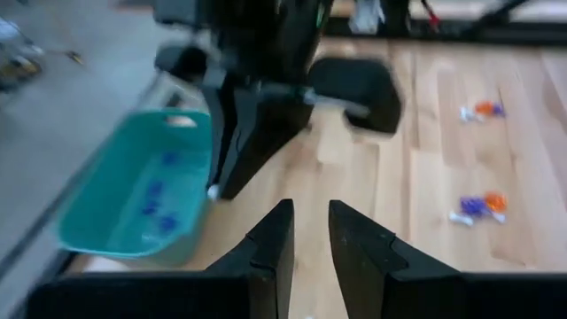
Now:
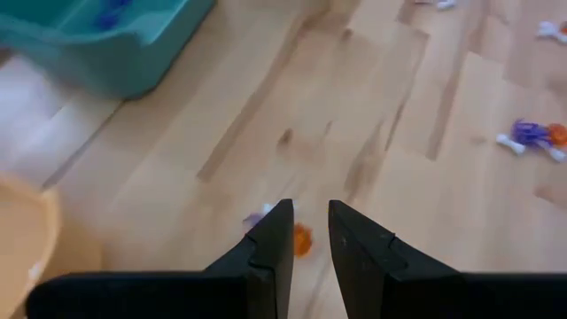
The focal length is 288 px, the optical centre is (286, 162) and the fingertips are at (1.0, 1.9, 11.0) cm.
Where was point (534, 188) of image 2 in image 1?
[491, 251]
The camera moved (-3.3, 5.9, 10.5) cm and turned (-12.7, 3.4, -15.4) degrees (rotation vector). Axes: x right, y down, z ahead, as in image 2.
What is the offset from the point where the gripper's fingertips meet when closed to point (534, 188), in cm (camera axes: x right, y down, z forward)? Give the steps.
Same point in image 1: (491, 251)
Lens distortion: small
Corrected for the turn = (491, 251) rotated by (12.7, -3.4, 15.4) degrees = (436, 227)
Disparity in x = 436 - 534 = -98 px
Pixels from centre = 436 - 286 = 150 px
Depth = (focal length * move right - pixels from centre * move ahead) / disparity = (288 * (-3.3) - 150 * 10.5) / (-98) = (-950.4 - 1575) / (-98) = -2525.4 / (-98) = 25.8 cm
Right of the camera ≈ 22.6 cm
Down from the camera ≈ 2.4 cm
Offset = (right, down, depth) - fingertips = (22.6, 2.4, 25.8) - (1.0, 1.9, 11.0) = (21.6, 0.5, 14.8) cm
Would closing now pinch that exact spot? no
